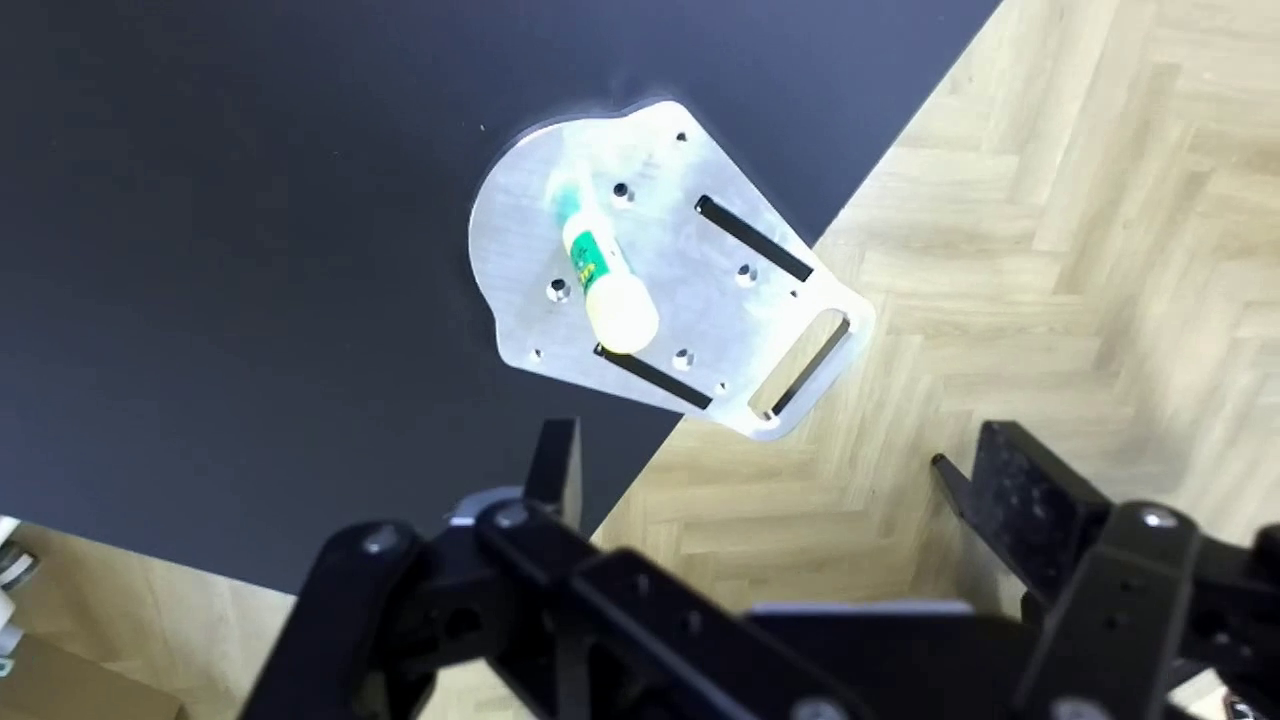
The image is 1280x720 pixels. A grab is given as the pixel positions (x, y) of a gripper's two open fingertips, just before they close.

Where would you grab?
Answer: [[568, 320], [663, 280]]

